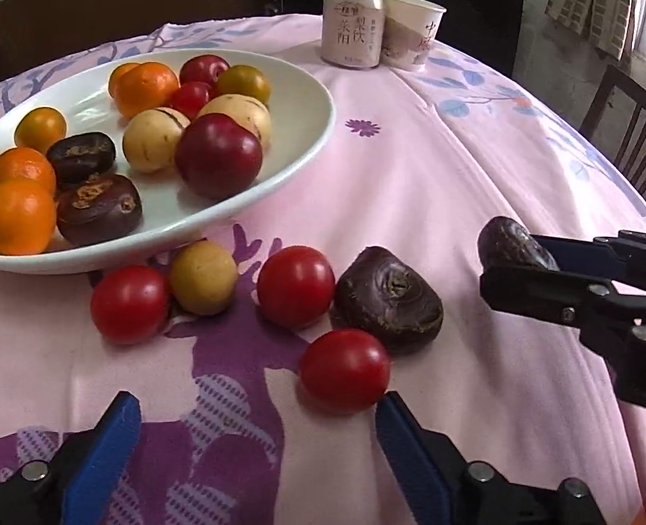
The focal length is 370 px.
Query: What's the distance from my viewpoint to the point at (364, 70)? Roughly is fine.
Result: Approx. 35 centimeters.
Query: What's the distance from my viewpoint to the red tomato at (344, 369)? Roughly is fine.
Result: Approx. 11 centimeters.
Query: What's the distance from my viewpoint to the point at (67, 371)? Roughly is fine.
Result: Approx. 11 centimeters.
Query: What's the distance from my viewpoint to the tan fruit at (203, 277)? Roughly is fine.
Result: Approx. 13 centimeters.
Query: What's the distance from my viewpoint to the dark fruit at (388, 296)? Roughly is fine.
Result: Approx. 14 centimeters.
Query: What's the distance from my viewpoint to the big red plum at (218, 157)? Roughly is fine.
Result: Approx. 15 centimeters.
